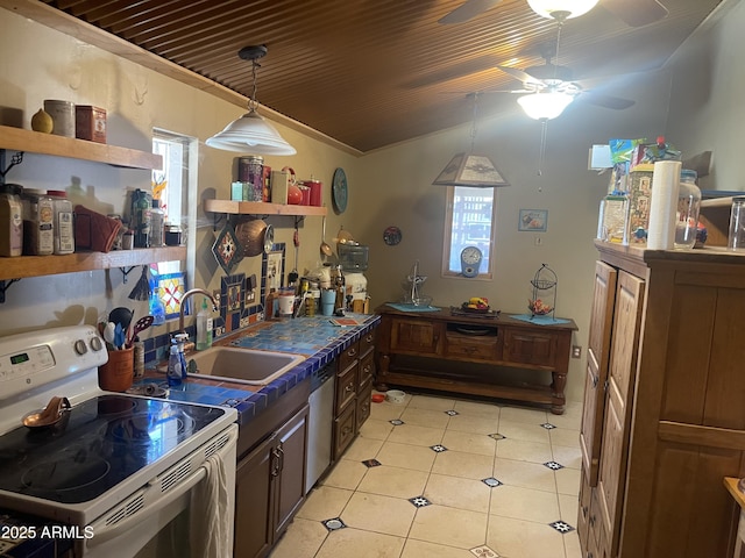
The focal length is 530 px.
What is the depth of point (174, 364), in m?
2.11
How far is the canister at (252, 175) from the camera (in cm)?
296.7
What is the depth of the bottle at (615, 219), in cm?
225.6
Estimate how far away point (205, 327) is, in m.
2.62
